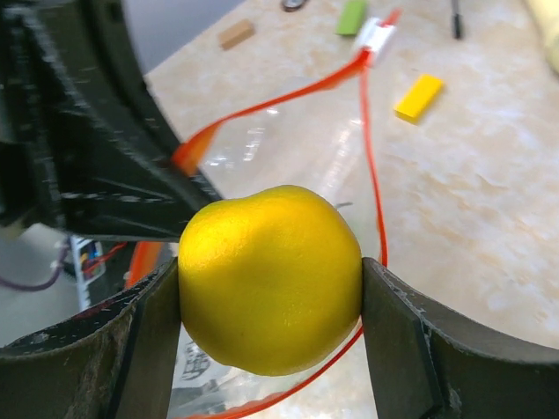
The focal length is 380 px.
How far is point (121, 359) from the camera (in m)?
0.080
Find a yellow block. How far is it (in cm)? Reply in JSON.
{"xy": [422, 92], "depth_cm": 38.4}
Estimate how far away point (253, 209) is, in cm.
13.0
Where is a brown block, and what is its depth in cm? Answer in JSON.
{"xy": [241, 31], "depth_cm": 54.1}
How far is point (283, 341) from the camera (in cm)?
12.7
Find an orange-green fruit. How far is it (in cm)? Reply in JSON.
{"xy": [269, 257], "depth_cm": 12.6}
